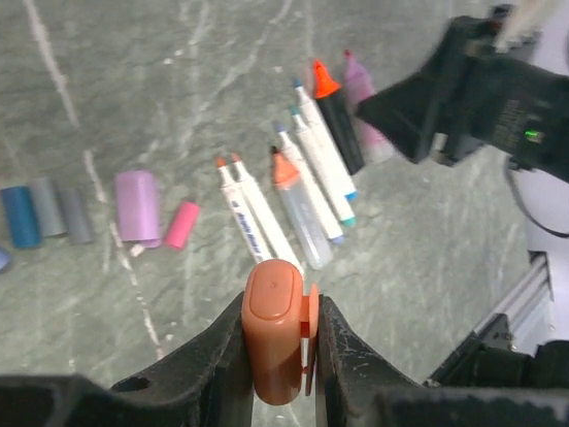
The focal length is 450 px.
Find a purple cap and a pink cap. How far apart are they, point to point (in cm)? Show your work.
Purple cap: at (136, 191), depth ≈ 25.1 cm
Pink cap: at (188, 211), depth ≈ 28.4 cm
Offset across the image ≈ 2.2 cm
Depth offset = 28.4 - 25.1 = 3.3 cm
Straight-line distance = sqrt(offset across the image^2 + depth offset^2) = sqrt(2.2^2 + 3.3^2) = 4.0 cm
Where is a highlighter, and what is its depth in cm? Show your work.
Location: (328, 88)
Edges: (315, 61), (359, 170)
Span in the image = sqrt((359 - 315)^2 + (170 - 61)^2) = 118 px
True span ≈ 9.8 cm
Distance from the camera = focal length * true span / span in the image = 450 * 9.8 / 118 = 37.4 cm
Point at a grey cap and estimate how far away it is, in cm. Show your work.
Location: (42, 186)
Edges: (40, 177), (54, 235)
Span in the image = sqrt((54 - 40)^2 + (235 - 177)^2) = 60 px
True span ≈ 3.0 cm
Distance from the camera = focal length * true span / span in the image = 450 * 3.0 / 60 = 22.5 cm
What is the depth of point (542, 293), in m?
0.75
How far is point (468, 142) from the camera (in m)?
0.31
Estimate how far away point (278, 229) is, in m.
0.34
